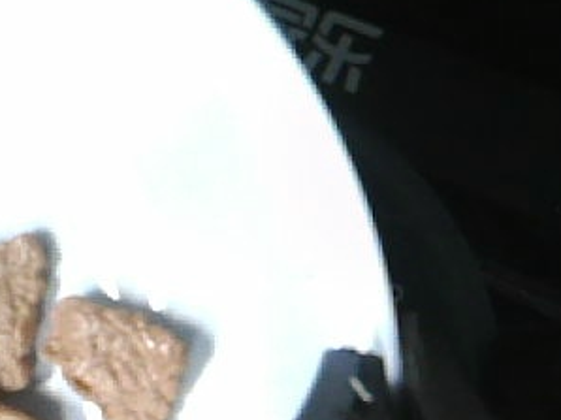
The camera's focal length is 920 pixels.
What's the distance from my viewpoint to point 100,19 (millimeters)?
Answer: About 141 millimeters from the camera.
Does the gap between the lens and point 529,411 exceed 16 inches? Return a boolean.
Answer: false
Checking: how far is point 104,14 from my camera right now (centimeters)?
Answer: Roughly 14.0 centimeters.
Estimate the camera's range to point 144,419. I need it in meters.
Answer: It's 0.151 meters away.
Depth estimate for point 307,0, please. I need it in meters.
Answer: I'd say 0.198 meters.
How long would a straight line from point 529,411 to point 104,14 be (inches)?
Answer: Looks like 4.0 inches.
